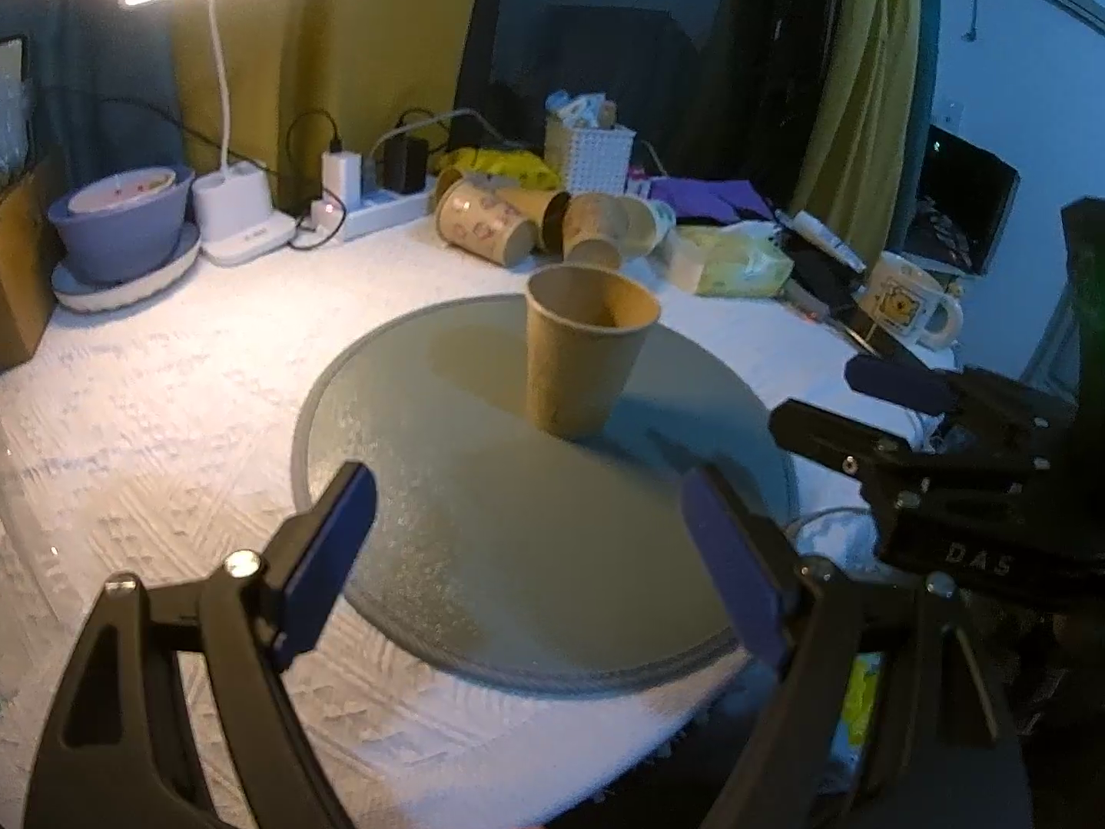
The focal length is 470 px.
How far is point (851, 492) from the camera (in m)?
0.258
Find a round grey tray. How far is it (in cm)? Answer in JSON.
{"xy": [522, 560], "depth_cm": 20.4}
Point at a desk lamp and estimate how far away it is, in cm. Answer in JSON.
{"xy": [240, 227], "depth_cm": 42.4}
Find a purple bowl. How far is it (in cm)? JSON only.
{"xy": [129, 251], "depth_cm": 30.2}
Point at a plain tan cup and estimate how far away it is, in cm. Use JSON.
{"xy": [582, 307], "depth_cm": 28.5}
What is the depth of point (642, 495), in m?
0.243
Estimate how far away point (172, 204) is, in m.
0.324
